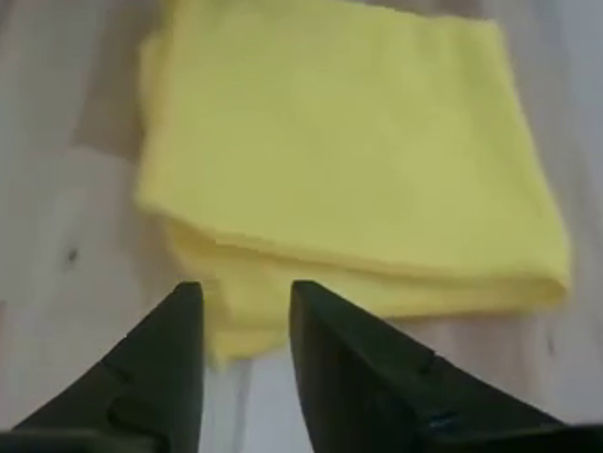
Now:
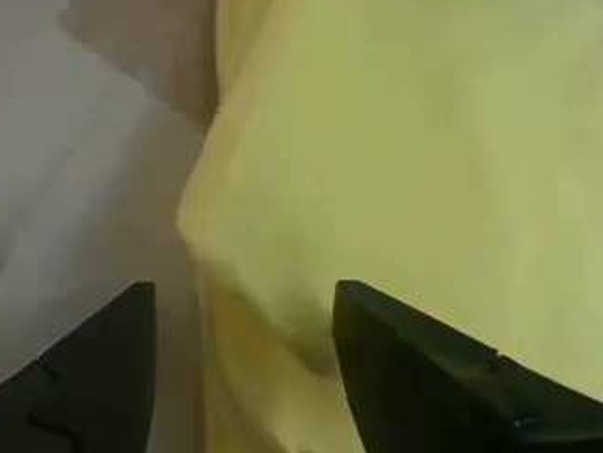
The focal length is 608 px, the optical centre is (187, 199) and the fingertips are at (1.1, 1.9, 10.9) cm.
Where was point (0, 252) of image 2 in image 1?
[77, 242]
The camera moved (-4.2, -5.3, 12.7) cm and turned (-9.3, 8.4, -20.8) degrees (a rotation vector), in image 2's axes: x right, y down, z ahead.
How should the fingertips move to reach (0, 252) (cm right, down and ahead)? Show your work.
In image 1: (77, 242)
Lens distortion: small
With the camera's turn undone = (77, 242) rotated by (9.3, -8.4, 20.8) degrees = (-8, 84)
Parallax in y = 84 - 252 = -168 px
Pixels from centre = 84 - 199 = -115 px
Depth = (focal length · move down - pixels from centre · move ahead) / parallax = (608 · (-5.3) - (-115) · 12.7) / (-168) = (-3222.4 - (-1460.5)) / (-168) = -1761.9 / (-168) = 10.5 cm
Right of the camera = (x - centre x) · depth / focal length = (0 - 187) · 10.5 / 608 = -3.2 cm
Down from the camera = (y - centre y) · depth / focal length = (252 - 199) · 10.5 / 608 = 0.9 cm
From the fingertips = (right, down, depth) - fingertips = (-3.2, 0.9, 10.5) - (1.1, 1.9, 10.9) = (-4.3, -1.0, -0.4) cm
If I closed now, would that point be between the fingertips? maybe
